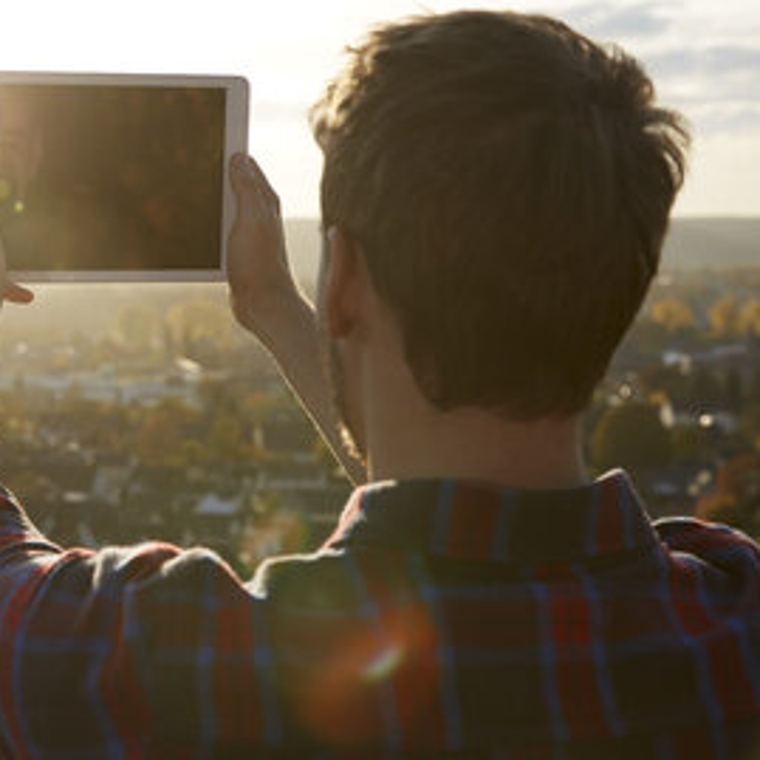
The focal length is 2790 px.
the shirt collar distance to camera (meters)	1.74
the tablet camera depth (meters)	2.22
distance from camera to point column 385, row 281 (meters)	1.77
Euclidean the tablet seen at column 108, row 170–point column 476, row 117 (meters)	0.54
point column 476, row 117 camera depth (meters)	1.73
